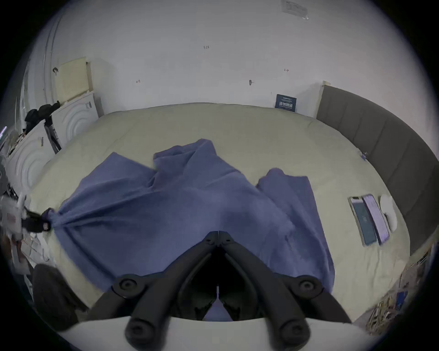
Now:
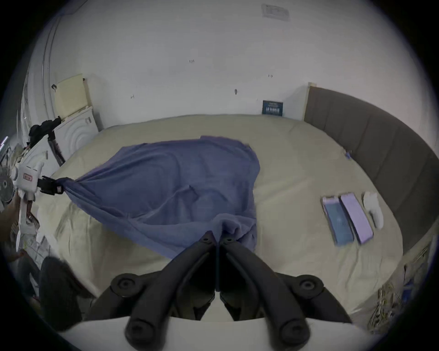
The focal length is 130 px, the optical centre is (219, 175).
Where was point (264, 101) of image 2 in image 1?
[278, 95]
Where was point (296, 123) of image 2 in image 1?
[310, 121]
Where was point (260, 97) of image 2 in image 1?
[274, 90]
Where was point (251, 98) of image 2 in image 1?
[265, 91]
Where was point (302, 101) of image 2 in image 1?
[315, 99]
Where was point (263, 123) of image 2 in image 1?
[279, 116]
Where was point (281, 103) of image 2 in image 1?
[294, 99]
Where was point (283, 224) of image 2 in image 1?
[322, 223]
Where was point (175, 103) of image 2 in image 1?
[184, 90]
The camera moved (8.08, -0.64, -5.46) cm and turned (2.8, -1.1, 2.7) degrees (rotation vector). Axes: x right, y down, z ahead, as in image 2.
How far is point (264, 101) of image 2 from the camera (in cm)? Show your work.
Match in image 1: (278, 95)
Lens distortion: too large to triangulate
Estimated depth ≈ 88.9 cm
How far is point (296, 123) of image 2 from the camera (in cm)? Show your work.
Match in image 1: (310, 121)
Lens distortion: too large to triangulate
Estimated depth ≈ 72.4 cm
